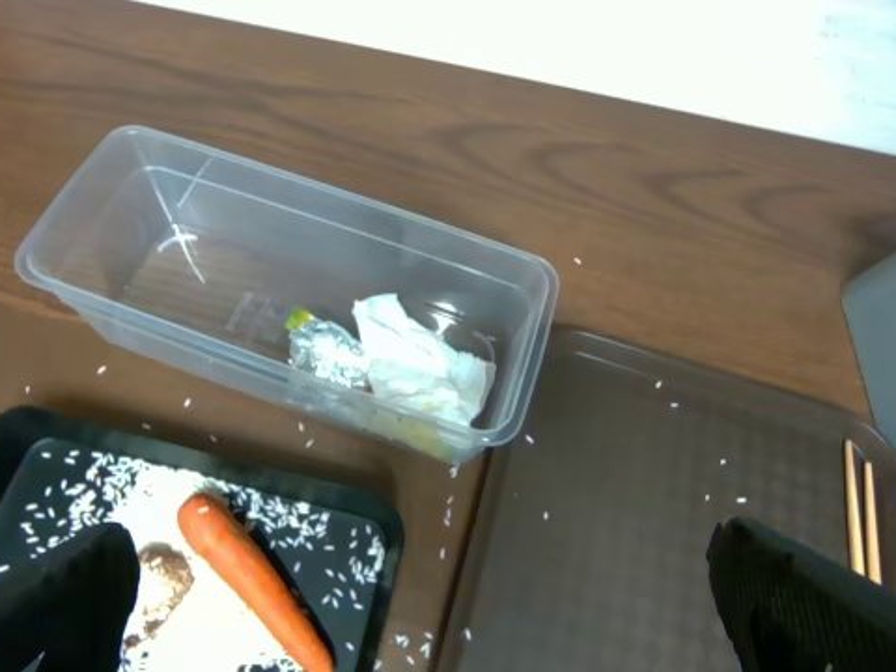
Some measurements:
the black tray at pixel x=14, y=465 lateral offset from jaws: 27 centimeters to the left.
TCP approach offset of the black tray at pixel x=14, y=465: 24 centimeters.
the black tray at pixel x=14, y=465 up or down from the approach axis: Down.
